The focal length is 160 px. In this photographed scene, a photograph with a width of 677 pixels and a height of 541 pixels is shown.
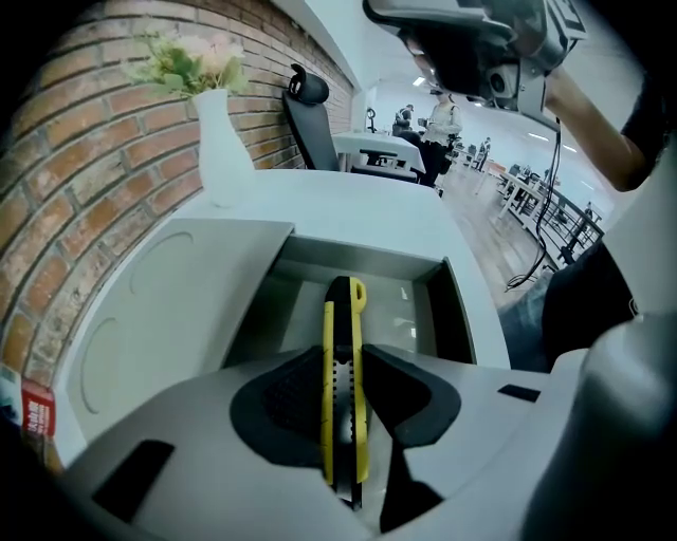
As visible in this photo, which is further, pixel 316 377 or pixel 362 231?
pixel 362 231

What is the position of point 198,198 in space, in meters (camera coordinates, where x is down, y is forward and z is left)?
(-0.177, 0.294, 0.344)

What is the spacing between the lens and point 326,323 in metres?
0.109

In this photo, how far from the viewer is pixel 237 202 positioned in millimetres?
254

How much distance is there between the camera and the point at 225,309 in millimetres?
77

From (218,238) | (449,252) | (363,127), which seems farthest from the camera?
(363,127)

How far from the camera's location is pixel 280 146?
0.588 metres

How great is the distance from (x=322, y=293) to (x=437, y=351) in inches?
4.60

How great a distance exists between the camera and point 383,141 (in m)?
1.113

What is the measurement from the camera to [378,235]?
0.693 ft

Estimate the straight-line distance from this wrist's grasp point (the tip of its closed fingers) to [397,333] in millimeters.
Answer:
43

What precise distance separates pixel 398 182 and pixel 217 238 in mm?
422

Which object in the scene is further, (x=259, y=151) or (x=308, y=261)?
(x=259, y=151)

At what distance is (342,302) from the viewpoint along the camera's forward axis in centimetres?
11.7

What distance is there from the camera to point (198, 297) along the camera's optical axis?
7.9cm

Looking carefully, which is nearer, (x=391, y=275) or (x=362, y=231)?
(x=391, y=275)

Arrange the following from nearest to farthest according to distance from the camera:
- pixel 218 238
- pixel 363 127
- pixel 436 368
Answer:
pixel 436 368
pixel 218 238
pixel 363 127

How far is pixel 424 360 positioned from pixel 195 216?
0.394m

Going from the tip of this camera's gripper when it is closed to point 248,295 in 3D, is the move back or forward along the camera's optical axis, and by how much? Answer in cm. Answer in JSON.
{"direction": "back", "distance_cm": 2.7}

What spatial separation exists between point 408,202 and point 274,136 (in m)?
0.635

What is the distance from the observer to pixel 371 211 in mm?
255

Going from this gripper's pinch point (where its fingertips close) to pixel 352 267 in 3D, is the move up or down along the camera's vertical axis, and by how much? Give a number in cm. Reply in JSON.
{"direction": "up", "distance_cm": 5.6}

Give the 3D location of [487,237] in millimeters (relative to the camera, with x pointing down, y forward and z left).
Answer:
(-474, 1765, -2087)

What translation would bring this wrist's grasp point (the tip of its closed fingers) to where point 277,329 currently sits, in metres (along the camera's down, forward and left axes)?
(-0.005, 0.012, 0.058)

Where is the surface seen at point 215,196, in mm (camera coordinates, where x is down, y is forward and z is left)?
(-132, 225, 219)

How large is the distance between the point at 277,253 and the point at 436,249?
7.90 inches

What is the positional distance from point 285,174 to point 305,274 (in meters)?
0.346
